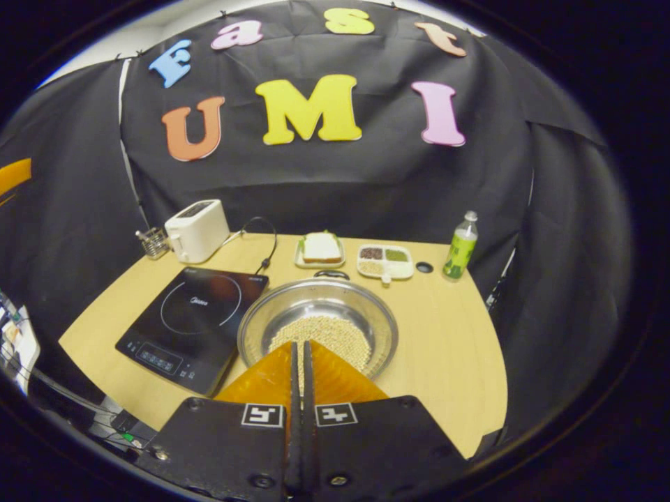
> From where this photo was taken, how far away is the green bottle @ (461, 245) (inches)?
Approximately 19.9 inches
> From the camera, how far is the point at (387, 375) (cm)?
Approximately 34.7 centimeters
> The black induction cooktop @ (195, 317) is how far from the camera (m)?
Approximately 0.373 meters
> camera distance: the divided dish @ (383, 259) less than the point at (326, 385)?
No
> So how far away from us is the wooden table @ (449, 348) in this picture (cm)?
Approximately 38.9 centimeters
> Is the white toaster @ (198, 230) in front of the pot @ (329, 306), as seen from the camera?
No
